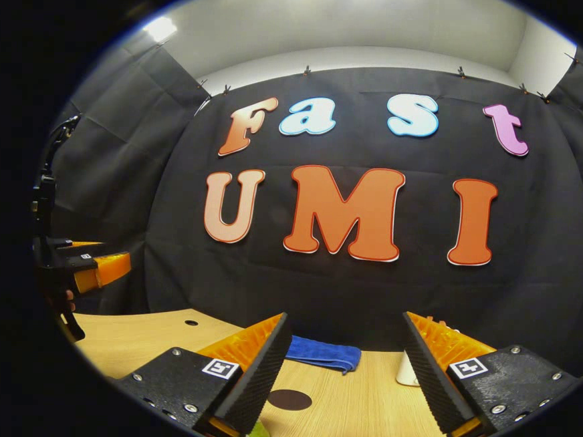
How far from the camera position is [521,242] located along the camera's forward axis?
352 millimetres

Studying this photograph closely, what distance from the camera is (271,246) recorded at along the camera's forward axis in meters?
0.689

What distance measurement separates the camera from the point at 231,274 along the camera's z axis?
73.9 cm

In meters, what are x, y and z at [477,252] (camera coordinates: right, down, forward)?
(0.507, 0.110, 0.421)

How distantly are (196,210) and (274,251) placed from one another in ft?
1.465

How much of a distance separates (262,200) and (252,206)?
4.3 centimetres

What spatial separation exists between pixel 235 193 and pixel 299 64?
92.5 cm

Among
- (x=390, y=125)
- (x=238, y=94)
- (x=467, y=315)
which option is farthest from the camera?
(x=238, y=94)

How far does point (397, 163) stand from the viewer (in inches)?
23.03

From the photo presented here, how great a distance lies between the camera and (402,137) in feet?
1.963

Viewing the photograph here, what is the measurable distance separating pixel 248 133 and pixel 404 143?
656mm

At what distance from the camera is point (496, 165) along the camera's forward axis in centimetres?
43.4

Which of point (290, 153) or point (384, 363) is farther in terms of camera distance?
point (290, 153)

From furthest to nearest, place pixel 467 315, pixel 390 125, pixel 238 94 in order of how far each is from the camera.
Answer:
pixel 238 94
pixel 390 125
pixel 467 315

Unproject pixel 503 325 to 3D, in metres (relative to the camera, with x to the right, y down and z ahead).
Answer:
(0.618, 0.386, 0.323)

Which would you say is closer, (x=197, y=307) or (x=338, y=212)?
(x=338, y=212)

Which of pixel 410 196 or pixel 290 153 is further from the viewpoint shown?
pixel 290 153

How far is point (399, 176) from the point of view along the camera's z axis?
569 mm

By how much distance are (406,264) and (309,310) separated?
1.092 ft

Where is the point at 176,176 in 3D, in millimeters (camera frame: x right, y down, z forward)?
(-628, -250, 1010)

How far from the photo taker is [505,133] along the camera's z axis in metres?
0.421

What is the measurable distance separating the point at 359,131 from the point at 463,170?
38.9cm

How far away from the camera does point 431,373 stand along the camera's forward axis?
56mm
